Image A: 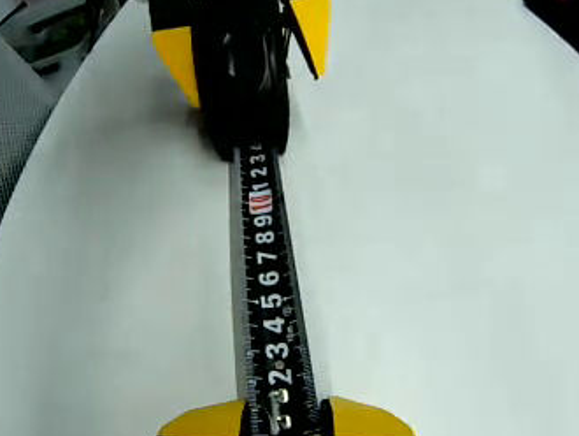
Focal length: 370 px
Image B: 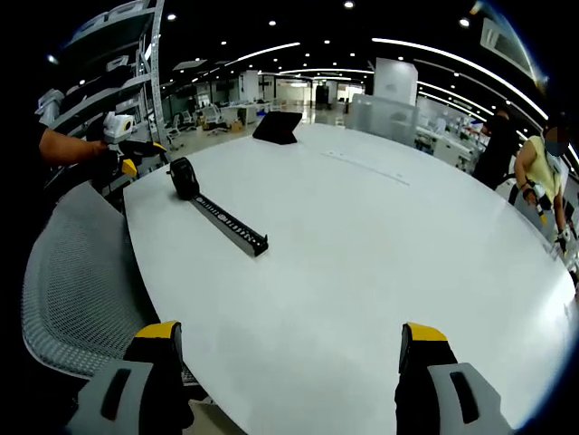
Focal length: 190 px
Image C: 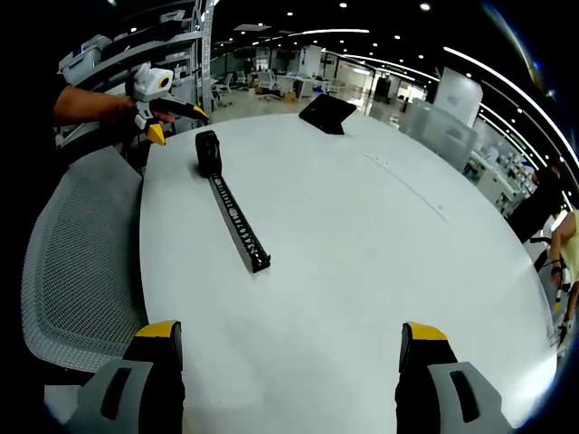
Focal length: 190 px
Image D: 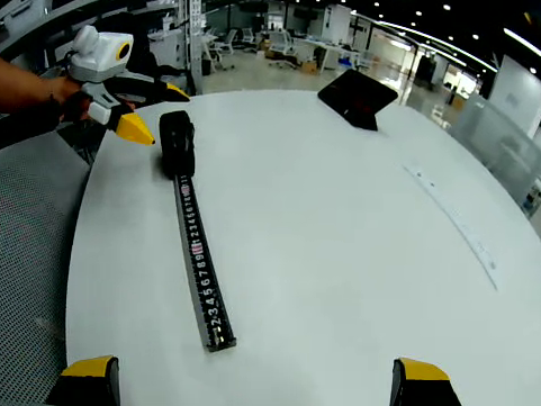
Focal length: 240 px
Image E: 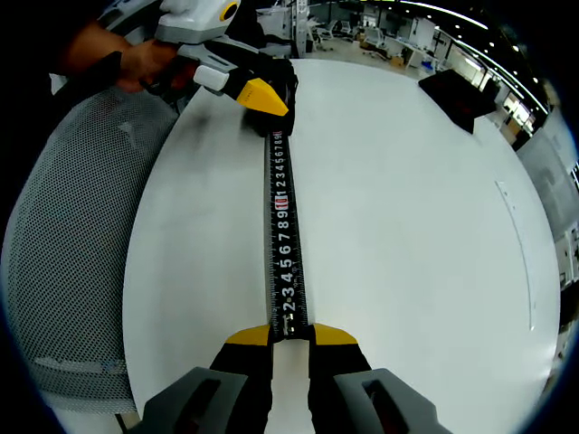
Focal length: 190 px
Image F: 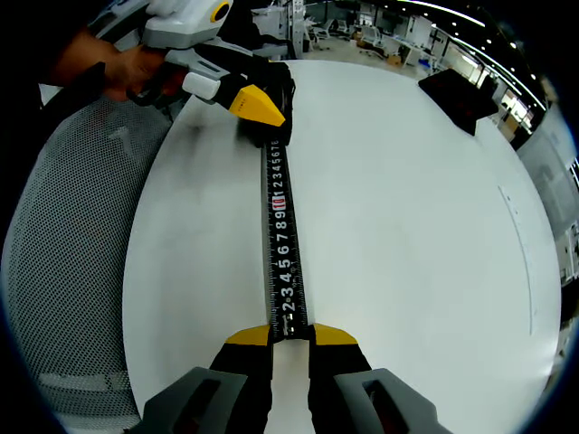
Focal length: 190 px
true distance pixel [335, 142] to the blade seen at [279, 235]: 5.4 inches
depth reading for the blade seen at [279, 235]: 5.4 inches
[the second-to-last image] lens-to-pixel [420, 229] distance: 6.1 inches
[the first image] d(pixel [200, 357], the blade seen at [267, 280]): 1.7 inches
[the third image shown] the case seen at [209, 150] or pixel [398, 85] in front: the case seen at [209, 150]
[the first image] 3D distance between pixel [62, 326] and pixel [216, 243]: 3.4 inches
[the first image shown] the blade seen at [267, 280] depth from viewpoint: 5.8 inches
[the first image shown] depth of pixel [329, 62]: 10.6 inches
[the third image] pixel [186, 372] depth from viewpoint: 5.4 inches
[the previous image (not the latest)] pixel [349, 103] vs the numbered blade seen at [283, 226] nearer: the numbered blade seen at [283, 226]
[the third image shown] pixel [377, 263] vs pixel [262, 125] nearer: pixel [377, 263]
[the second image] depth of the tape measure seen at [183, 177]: 13.9 inches
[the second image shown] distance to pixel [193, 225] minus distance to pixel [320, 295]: 3.8 inches
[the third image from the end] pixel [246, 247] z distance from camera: 9.8 inches
